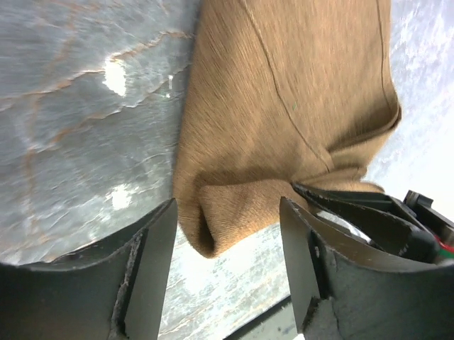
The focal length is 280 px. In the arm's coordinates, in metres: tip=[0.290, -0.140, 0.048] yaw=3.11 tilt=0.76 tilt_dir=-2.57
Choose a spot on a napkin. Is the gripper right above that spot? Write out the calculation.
Napkin: at (213, 227)
Where the gripper would land: (188, 177)
Offset right in the picture ≈ 0.002 m
Offset up in the picture ≈ -0.026 m
Picture right, in the arm's axes = (cos(yaw), sin(yaw)) = (cos(3.11), sin(3.11)) = (-1.000, 0.032)
Picture up, in the arm's axes = (-sin(yaw), cos(yaw)) = (-0.032, -1.000)
Move = offset right × picture right + offset up × picture up = 0.002 × (-1.000, 0.032) + (-0.026) × (-0.032, -1.000) = (-0.001, 0.026) m
Target = tip + move = (0.290, -0.140) + (-0.001, 0.026) = (0.289, -0.114) m
Distance to move = √((-0.001)² + 0.026²) = 0.026 m
Lined up (within 0.02 m)? 0.026 ≥ 0.02, so no
